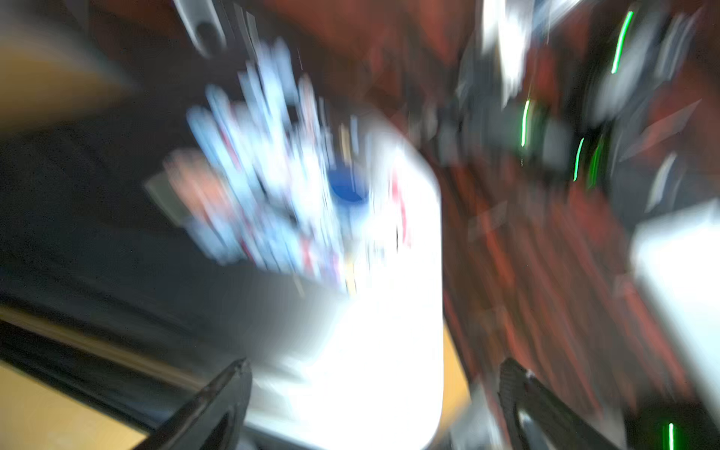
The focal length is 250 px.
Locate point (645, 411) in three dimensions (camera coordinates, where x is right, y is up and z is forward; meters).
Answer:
(0.313, -0.195, 0.278)

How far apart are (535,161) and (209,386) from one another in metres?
0.28

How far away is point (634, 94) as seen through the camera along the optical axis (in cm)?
20.5

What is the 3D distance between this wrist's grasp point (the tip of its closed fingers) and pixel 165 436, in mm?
59

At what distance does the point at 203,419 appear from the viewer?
0.205ft

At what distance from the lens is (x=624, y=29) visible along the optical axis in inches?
7.54

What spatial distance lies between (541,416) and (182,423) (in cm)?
10.1

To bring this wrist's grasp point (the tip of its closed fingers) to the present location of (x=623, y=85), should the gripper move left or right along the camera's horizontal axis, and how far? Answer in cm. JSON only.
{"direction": "right", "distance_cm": 21.1}

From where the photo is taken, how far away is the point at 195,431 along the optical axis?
0.06 m

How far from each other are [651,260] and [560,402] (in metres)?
0.24

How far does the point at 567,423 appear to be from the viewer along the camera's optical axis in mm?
70

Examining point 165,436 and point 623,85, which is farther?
point 623,85

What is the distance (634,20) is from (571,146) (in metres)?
0.09

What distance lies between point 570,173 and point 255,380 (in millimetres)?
361

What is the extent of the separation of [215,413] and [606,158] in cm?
31.2

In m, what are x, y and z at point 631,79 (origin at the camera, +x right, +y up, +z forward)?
(0.215, 0.109, 0.201)

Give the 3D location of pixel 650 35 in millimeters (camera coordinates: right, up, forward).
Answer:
(215, 133, 188)

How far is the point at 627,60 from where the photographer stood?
0.20 m

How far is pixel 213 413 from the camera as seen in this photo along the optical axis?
0.07m

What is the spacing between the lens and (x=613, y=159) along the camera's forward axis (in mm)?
215

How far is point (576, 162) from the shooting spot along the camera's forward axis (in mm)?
235
